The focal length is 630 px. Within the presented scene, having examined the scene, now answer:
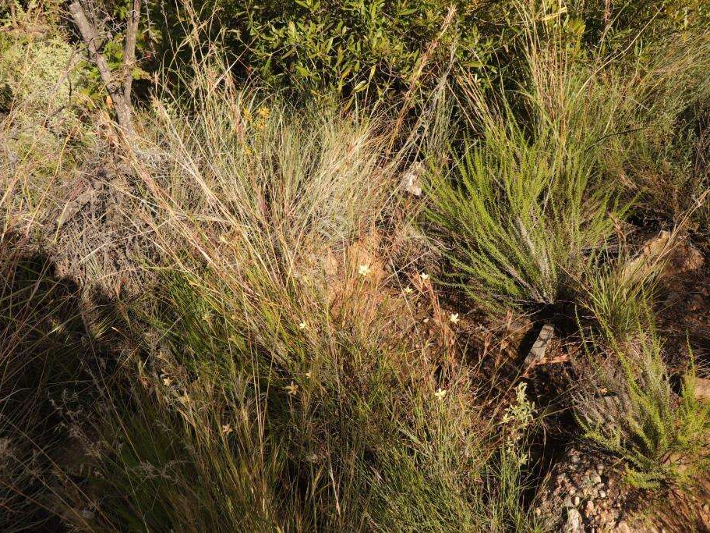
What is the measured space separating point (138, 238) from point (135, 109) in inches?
49.1

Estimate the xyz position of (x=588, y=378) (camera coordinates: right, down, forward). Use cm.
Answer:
(85, 41, 228)

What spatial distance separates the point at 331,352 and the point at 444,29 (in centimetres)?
146

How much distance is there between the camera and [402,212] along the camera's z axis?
302 centimetres

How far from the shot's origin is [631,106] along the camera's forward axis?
3235 mm

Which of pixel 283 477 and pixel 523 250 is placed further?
pixel 523 250

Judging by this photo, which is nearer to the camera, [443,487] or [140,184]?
[443,487]

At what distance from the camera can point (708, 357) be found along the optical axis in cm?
243

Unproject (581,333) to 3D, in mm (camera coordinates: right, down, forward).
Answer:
(798, 236, 2218)

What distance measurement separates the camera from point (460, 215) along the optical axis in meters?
2.77

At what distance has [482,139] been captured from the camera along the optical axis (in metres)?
3.30

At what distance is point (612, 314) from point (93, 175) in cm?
235

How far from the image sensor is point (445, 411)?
1.99 metres

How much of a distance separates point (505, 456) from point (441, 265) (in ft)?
3.80

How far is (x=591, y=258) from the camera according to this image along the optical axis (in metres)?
2.53

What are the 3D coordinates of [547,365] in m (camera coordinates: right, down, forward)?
(0.75, 0.39, 2.46)

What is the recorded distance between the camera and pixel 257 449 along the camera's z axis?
73.3 inches

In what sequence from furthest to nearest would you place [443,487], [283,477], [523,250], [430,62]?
[430,62]
[523,250]
[283,477]
[443,487]

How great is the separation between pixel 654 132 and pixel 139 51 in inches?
125

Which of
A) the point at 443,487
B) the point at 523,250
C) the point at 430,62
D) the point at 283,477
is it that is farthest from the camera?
the point at 430,62

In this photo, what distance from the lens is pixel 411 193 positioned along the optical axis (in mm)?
3149

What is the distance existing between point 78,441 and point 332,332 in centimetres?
116
